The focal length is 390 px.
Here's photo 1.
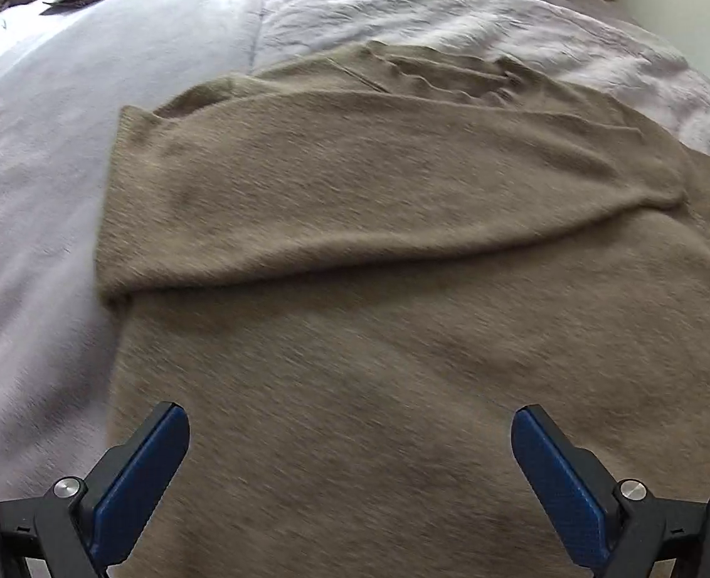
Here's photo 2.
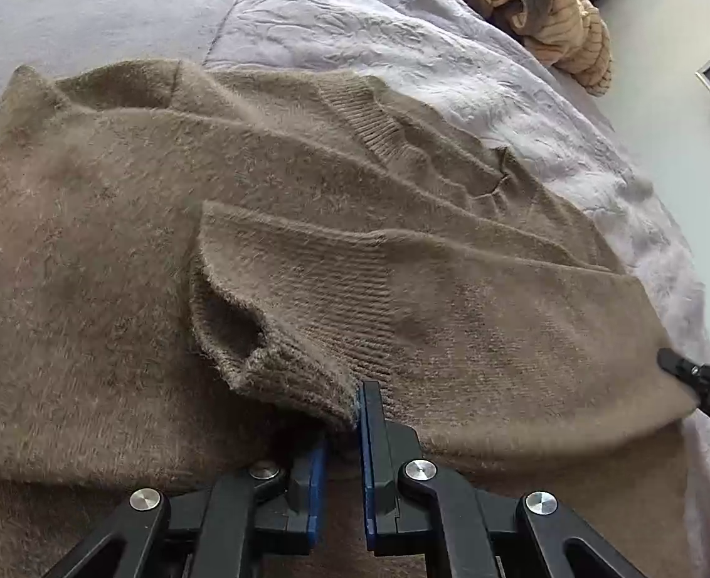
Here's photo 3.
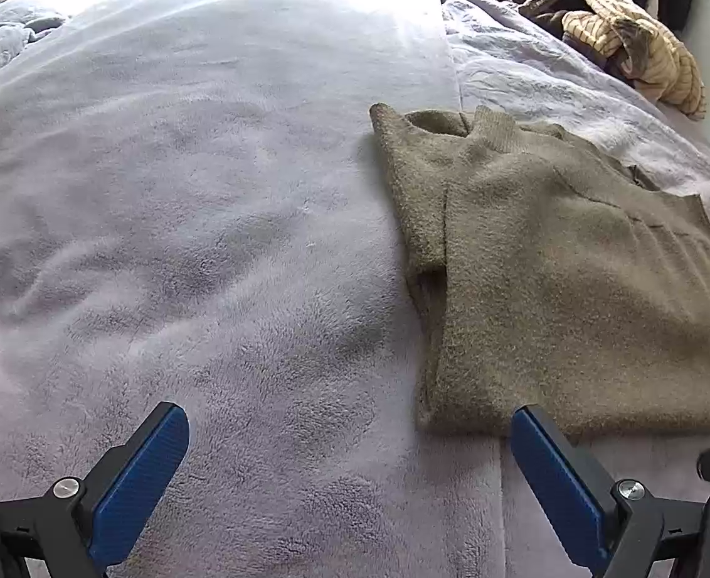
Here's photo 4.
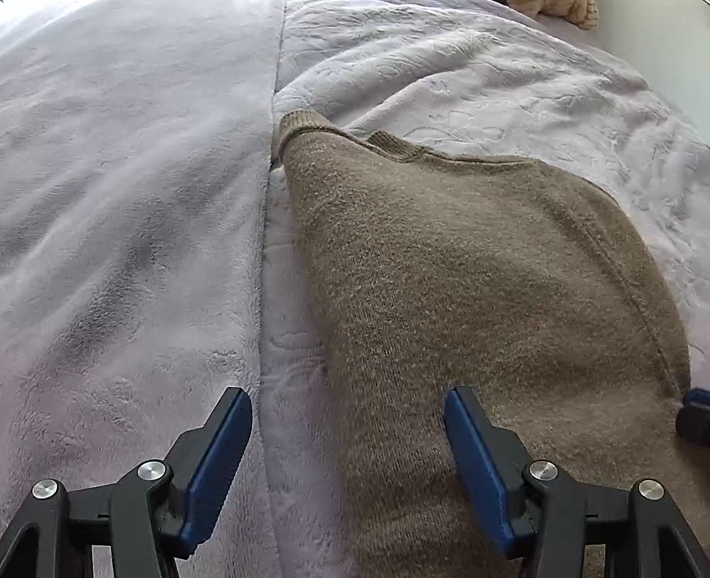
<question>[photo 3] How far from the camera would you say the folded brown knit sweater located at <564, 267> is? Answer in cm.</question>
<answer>22.3 centimeters</answer>
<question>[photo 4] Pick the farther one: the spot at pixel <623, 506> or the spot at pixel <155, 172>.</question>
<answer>the spot at pixel <155, 172></answer>
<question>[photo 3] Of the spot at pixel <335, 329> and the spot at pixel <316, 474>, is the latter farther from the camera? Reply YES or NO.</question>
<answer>NO</answer>
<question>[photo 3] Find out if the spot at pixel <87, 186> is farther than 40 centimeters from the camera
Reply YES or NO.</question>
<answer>NO</answer>
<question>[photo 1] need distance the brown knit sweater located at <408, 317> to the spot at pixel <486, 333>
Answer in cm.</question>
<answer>3.5 centimeters</answer>
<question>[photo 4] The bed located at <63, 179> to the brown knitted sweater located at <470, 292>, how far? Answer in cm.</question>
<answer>25.2 centimeters</answer>
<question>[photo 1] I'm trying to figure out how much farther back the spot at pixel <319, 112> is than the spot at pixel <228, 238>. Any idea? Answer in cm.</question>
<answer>4.9 centimeters</answer>
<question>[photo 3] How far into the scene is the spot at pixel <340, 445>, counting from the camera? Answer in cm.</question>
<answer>15.1 centimeters</answer>
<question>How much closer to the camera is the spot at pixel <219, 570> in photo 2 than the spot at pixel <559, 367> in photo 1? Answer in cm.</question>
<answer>10.0 centimeters</answer>
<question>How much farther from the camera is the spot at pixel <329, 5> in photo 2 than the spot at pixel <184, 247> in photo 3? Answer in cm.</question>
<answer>6.9 centimeters</answer>
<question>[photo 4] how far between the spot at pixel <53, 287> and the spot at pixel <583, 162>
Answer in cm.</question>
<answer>43.2 centimeters</answer>
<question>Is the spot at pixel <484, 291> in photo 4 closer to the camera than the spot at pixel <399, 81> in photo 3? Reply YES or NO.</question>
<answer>YES</answer>
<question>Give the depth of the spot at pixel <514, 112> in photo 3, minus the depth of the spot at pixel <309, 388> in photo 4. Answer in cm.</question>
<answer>19.8 centimeters</answer>
